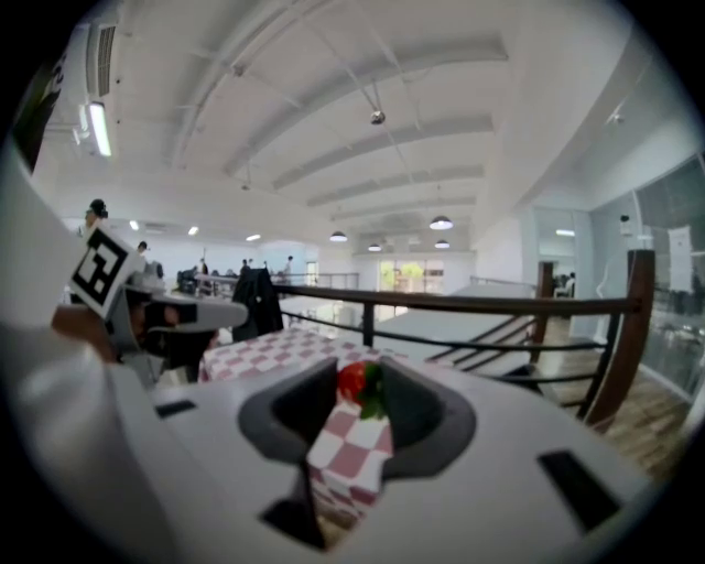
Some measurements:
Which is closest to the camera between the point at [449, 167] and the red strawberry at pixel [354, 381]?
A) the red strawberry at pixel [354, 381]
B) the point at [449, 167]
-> A
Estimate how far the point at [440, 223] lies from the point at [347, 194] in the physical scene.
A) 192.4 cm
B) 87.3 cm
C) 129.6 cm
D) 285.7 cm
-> D
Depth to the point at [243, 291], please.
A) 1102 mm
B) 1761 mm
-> A
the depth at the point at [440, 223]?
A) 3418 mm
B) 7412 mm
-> A
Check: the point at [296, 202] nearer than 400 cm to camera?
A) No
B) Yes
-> A
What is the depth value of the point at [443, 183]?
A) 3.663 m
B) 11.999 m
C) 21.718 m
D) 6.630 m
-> A
